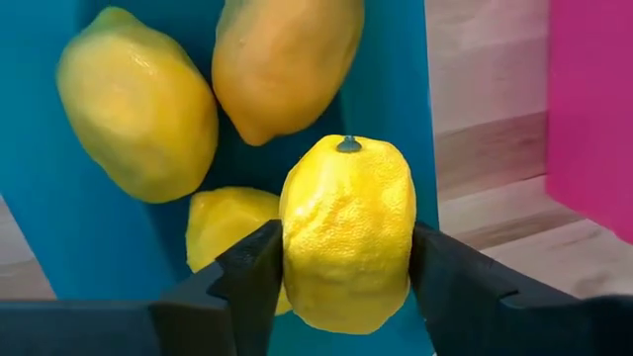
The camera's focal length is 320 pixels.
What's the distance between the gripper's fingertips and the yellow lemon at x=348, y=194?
0.026 m away.

